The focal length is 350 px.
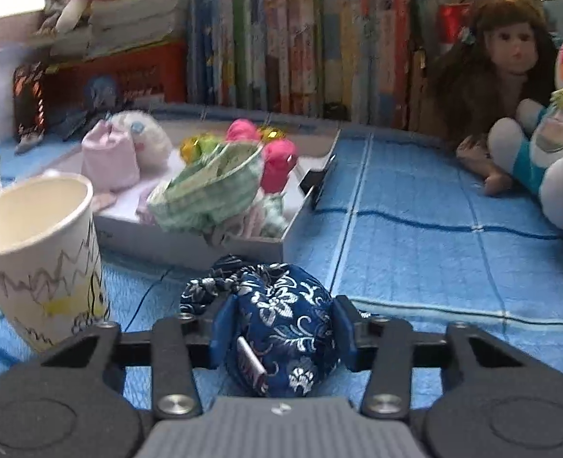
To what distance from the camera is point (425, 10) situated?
1.413 feet

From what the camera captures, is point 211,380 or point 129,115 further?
point 129,115

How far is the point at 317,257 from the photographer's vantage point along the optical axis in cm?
24.8

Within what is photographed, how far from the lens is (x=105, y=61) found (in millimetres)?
560

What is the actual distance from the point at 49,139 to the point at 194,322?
25.12 inches

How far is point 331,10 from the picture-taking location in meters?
0.485

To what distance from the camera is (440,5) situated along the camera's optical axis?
1.357 feet

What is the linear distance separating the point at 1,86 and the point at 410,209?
79.2 centimetres

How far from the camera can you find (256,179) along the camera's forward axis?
0.651 feet

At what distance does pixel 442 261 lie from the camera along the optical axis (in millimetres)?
243

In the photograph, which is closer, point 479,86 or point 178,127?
point 479,86

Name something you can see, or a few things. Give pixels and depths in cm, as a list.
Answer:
- blue pouch (282, 322): 12.3 cm
- tray (210, 248): 22.1 cm

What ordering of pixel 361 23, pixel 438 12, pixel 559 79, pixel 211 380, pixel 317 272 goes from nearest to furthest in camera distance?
pixel 211 380
pixel 317 272
pixel 559 79
pixel 438 12
pixel 361 23

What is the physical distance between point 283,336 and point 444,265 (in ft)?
0.551

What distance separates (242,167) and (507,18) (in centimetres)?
37.4

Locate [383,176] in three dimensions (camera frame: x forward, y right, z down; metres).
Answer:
(0.365, 0.107, -0.055)

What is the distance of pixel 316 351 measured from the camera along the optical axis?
0.119 m

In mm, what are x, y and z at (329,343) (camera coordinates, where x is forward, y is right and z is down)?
(126, 17, 42)
